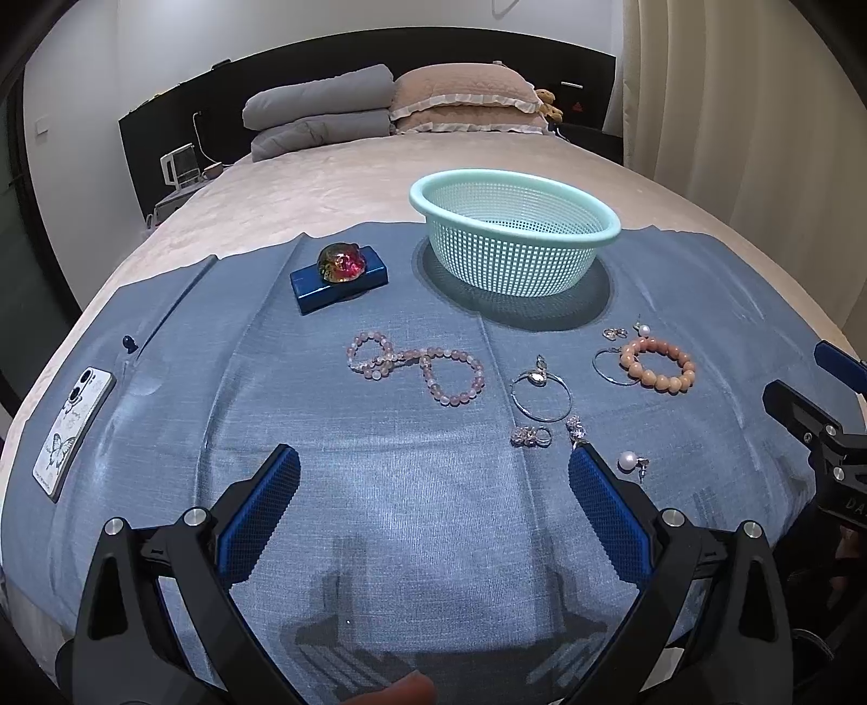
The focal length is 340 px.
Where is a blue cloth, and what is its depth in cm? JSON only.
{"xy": [379, 488], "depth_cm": 17.7}
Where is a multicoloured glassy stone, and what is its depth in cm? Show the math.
Position in the image: (341, 262)
Endpoints: (318, 266), (365, 258)
Size in the image = √((365 - 318)² + (266 - 258)²) = 48 px
Real size ≈ 4.4 cm
Distance from the camera = focal length · real size / size in the image = 340 · 4.4 / 48 = 31.2 cm
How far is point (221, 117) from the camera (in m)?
1.163
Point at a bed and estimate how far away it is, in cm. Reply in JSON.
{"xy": [336, 190], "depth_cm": 55.9}
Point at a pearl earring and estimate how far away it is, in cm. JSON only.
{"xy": [628, 461], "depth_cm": 17.1}
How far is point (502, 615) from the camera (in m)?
0.126
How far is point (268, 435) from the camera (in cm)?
19.8
